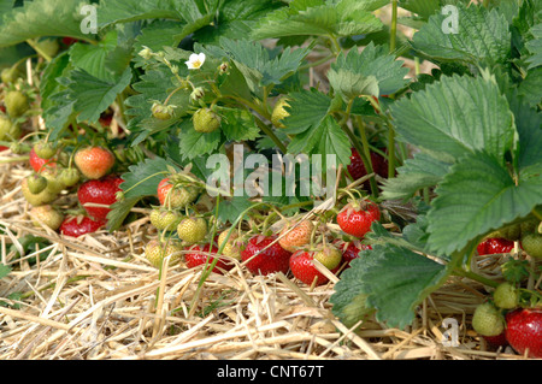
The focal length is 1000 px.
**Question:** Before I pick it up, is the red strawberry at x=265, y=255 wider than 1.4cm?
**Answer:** Yes

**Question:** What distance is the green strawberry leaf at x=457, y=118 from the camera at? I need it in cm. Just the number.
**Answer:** 60.0

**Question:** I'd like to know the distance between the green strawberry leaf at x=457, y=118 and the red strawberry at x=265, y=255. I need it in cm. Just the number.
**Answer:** 18.4

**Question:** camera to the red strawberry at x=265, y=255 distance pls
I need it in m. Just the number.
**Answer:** 0.712

